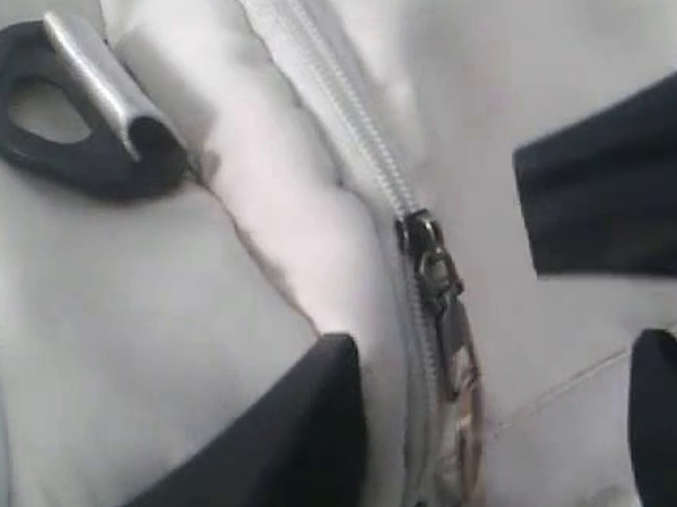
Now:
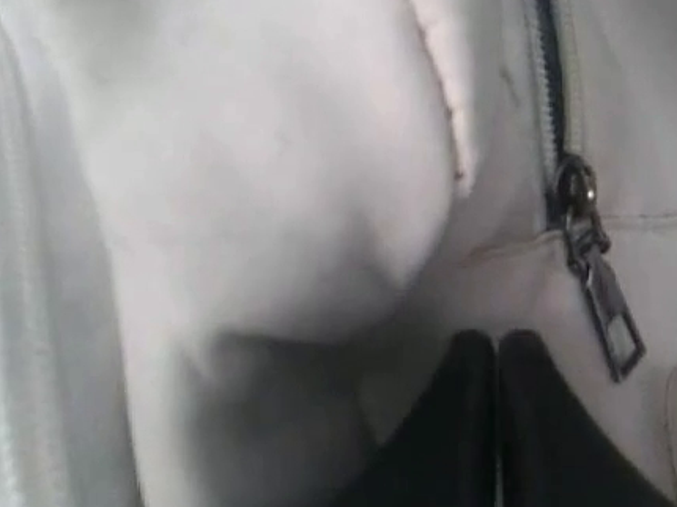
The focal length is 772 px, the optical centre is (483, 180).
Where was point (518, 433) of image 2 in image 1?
on the gripper
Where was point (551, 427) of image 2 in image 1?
on the gripper
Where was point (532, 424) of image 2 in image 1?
on the gripper
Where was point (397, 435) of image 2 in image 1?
on the gripper
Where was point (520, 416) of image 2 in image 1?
on the gripper
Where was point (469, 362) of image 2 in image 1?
on the gripper
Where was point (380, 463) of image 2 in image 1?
on the gripper
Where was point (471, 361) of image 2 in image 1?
on the gripper
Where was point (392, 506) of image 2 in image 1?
on the gripper
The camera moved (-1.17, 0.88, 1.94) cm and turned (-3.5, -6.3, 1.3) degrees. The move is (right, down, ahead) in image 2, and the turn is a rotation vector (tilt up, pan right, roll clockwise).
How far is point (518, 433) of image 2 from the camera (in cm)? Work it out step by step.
Same point in image 1: it moves with the camera, so can't triangulate
Estimated depth ≈ 8.7 cm
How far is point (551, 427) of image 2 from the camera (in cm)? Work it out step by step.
Same point in image 1: it moves with the camera, so can't triangulate
Estimated depth ≈ 8.7 cm
